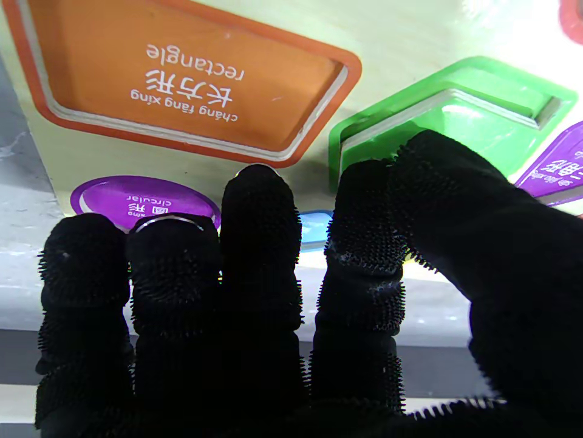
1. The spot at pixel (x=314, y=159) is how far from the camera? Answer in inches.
about 3.6 inches
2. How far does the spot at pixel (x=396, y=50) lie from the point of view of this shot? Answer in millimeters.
about 64 millimeters
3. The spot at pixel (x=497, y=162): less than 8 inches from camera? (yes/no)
yes
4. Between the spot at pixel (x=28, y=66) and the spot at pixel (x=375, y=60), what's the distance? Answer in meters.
about 0.067 meters
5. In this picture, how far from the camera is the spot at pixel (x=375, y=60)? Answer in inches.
about 2.6 inches
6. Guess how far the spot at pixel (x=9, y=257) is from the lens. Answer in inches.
about 6.1 inches
